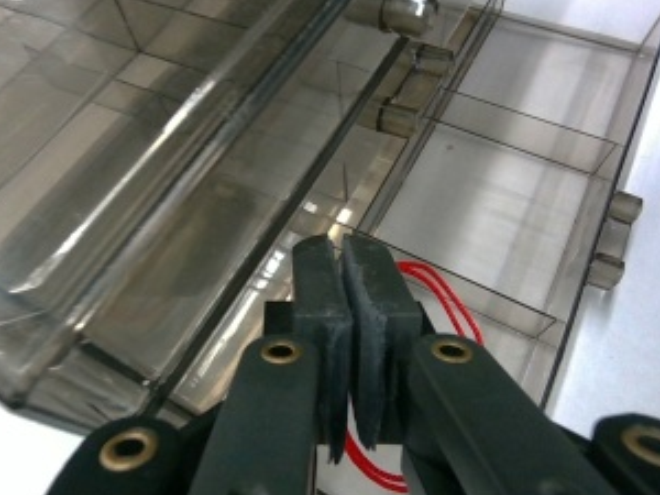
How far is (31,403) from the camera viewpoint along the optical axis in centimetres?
5.6

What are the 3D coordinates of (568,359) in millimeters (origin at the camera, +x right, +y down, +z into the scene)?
(76, 36, 157)

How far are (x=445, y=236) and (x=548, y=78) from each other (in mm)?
94

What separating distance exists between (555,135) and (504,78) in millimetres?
44

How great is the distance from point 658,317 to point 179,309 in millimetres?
156

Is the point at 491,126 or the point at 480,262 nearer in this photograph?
the point at 480,262

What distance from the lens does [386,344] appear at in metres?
0.075

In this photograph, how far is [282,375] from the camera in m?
0.064

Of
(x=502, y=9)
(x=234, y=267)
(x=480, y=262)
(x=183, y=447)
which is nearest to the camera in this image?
(x=183, y=447)

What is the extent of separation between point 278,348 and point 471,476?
0.031 metres

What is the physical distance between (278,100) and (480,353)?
0.053 m

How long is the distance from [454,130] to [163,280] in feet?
0.534

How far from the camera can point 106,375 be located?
0.068 m

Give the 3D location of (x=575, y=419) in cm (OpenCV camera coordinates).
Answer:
(7.3, 5.2, 14.8)

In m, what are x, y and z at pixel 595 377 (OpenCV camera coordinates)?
(0.082, 0.040, 0.154)

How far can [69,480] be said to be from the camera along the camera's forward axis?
1.93 inches

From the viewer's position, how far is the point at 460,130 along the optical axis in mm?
205

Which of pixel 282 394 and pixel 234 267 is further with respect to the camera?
pixel 234 267

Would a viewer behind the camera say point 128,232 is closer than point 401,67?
Yes

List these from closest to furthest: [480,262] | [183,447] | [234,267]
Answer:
[183,447], [234,267], [480,262]

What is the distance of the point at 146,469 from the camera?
0.051 meters

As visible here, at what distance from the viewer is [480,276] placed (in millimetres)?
171

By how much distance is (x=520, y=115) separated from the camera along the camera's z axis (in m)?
0.192
